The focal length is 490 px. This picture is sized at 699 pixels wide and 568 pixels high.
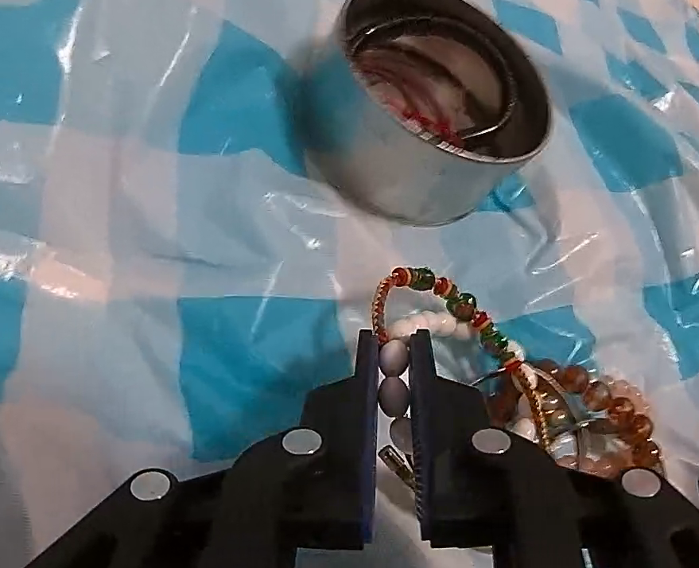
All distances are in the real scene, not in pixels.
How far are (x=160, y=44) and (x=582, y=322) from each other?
198 mm

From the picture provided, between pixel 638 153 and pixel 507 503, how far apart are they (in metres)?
0.237

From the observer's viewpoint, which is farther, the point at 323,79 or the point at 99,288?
the point at 323,79

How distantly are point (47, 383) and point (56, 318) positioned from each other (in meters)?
0.027

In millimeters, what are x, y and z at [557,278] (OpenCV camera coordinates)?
(89, -1, 198)

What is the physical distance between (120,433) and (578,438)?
0.468 feet

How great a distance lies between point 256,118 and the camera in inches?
6.82

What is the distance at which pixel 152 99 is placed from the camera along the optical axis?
149mm

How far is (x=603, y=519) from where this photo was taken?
0.066 m

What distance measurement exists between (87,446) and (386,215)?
0.135 metres

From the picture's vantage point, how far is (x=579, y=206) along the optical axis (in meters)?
0.214

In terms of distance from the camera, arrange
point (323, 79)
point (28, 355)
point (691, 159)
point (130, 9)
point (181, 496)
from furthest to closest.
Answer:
1. point (691, 159)
2. point (323, 79)
3. point (130, 9)
4. point (28, 355)
5. point (181, 496)

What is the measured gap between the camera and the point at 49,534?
0.090 meters

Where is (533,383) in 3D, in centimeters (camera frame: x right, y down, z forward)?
(5.9, 3.4, 15.1)

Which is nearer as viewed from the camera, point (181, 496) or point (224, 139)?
point (181, 496)

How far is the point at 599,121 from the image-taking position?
237 millimetres

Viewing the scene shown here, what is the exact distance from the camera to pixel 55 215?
0.443 ft

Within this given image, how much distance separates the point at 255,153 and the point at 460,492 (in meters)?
0.134

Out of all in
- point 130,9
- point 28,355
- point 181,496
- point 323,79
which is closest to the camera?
point 181,496

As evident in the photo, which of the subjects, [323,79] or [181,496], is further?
[323,79]

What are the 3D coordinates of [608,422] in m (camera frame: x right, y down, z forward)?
(0.091, 0.052, 0.154)

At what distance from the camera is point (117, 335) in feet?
0.449

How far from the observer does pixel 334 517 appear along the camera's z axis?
0.226 feet
